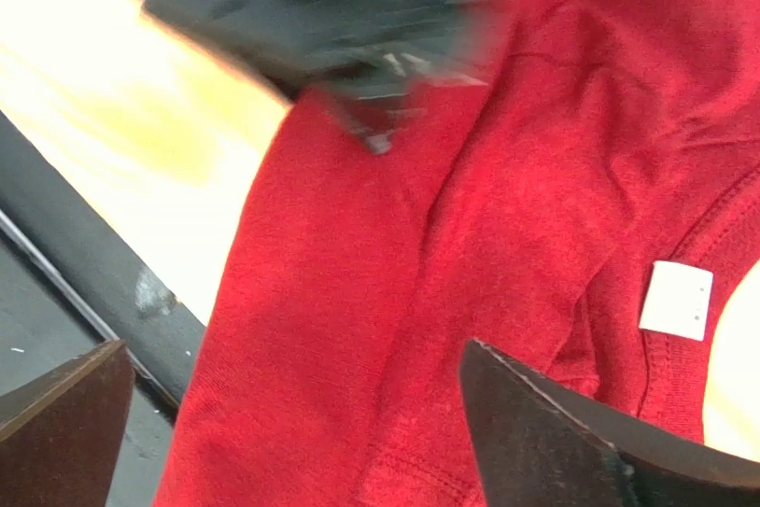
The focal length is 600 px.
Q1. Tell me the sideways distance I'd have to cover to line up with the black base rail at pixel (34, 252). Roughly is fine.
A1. 11cm left

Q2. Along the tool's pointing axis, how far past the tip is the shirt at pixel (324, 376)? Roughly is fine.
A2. 2cm

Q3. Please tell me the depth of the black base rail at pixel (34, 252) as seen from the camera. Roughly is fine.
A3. 26cm

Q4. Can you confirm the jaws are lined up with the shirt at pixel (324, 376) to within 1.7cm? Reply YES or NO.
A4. NO

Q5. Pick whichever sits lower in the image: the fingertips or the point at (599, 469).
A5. the point at (599, 469)

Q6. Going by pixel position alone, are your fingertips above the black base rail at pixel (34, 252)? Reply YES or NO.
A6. NO

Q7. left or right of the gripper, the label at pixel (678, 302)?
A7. right

